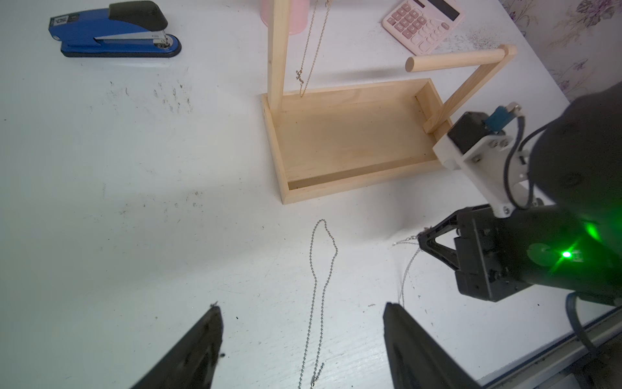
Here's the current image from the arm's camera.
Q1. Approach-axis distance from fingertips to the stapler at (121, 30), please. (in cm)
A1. Around 30.5 centimeters forward.

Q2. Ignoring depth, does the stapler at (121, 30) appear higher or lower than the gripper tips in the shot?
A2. The stapler at (121, 30) is higher in the shot.

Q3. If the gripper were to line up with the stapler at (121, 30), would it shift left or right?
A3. From what I can see, left.

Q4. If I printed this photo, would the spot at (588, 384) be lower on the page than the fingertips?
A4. Yes.

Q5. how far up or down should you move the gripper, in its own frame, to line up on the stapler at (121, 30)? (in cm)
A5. Move 13.9 centimeters up.

